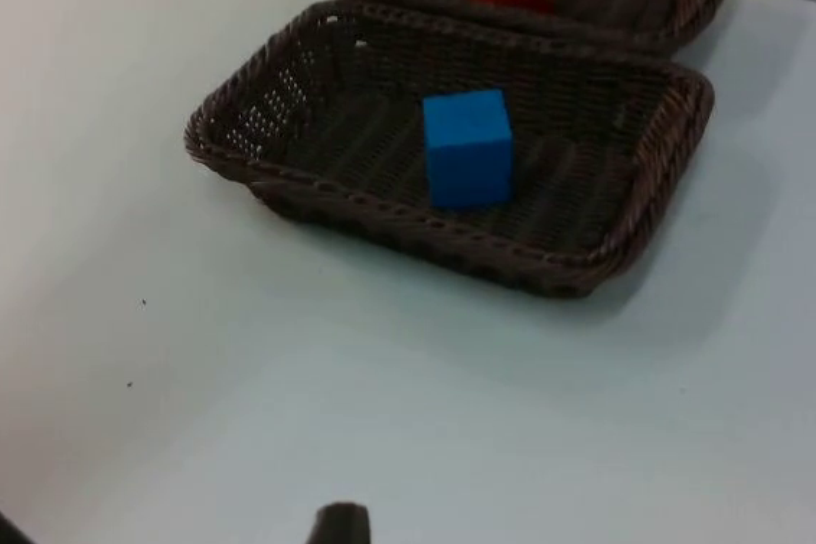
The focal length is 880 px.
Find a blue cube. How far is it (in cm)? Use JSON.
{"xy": [467, 132], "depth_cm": 52.4}
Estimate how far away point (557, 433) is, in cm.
45.3
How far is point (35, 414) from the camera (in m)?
0.498
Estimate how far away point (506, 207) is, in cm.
55.1
